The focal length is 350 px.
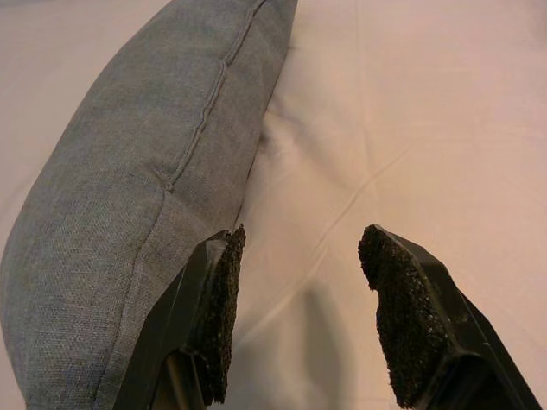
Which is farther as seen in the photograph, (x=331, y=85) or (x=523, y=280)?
(x=331, y=85)

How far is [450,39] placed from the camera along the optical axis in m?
0.30

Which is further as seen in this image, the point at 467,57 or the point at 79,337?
the point at 467,57

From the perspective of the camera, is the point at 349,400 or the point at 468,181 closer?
the point at 349,400

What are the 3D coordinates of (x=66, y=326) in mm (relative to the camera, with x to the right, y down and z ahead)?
(-80, 47, 135)

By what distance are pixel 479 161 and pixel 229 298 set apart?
0.22m

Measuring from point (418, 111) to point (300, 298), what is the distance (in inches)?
6.52

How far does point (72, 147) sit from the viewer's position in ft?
0.69

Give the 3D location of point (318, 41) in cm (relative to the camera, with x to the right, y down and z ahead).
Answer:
(4.0, -14.8, 31.3)

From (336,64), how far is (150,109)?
0.17 meters

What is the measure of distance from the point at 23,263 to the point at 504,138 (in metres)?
0.30

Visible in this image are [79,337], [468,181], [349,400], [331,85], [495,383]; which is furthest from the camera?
[331,85]

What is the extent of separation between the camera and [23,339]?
14.3cm

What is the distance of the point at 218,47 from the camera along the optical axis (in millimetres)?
250

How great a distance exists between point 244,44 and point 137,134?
127 millimetres

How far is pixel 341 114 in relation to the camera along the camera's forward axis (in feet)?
0.88

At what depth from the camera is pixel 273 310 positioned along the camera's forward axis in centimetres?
20.5

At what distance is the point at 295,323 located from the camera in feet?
0.66

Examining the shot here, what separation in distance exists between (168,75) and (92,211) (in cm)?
10.7

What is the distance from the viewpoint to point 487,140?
246 mm

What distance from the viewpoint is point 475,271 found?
0.656 ft

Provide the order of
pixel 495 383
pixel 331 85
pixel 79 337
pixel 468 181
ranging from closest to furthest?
1. pixel 495 383
2. pixel 79 337
3. pixel 468 181
4. pixel 331 85

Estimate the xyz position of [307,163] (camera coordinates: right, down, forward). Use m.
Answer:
(0.024, -0.030, 0.249)
